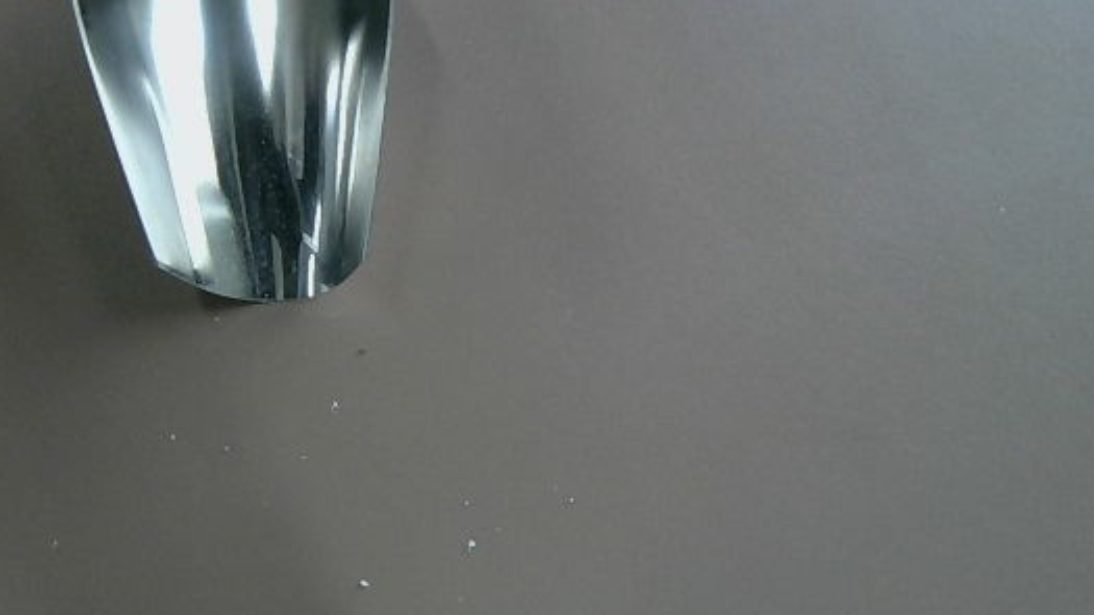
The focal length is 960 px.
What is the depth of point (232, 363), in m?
0.33
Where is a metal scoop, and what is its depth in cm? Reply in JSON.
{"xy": [242, 71], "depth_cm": 30.5}
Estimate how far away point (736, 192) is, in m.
0.34
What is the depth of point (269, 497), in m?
0.33
